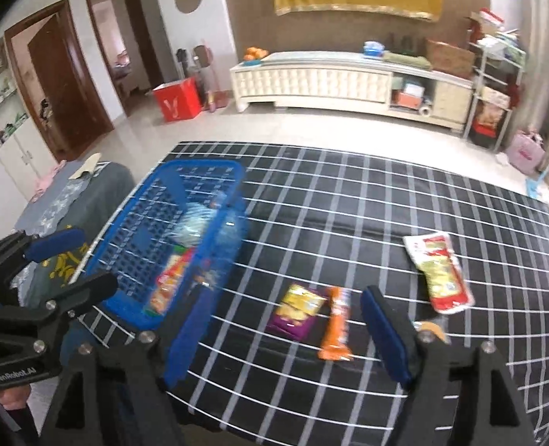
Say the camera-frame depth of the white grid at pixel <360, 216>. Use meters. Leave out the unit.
0.405
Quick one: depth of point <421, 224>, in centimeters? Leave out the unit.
37.2
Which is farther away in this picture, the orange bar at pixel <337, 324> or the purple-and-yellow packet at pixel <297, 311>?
purple-and-yellow packet
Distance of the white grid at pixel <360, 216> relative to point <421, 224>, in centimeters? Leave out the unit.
11.8
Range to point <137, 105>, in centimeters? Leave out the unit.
285.4
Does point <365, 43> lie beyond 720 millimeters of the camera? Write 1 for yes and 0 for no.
1
